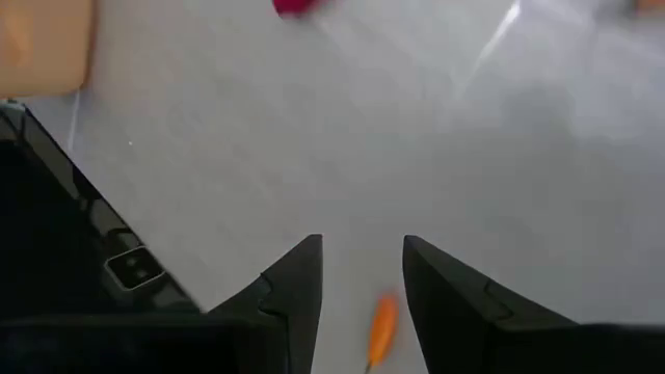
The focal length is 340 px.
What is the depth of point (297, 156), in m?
0.240
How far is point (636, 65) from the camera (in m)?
0.143
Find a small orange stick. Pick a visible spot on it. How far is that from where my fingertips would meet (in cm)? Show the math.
Where the fingertips would meet: at (364, 246), depth: about 10.9 cm
Small orange stick: at (381, 327), depth: about 22.2 cm
Forward = object depth - fingertip depth = 22.2 - 10.9 = 11.3 cm
Right of the fingertips: about 2.3 cm
Down from the fingertips: about 7.3 cm
Straight-line distance = sqrt(forward^2 + right^2 + down^2) = sqrt(11.3^2 + 2.3^2 + 7.3^2) = 13.6 cm
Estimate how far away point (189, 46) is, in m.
0.271
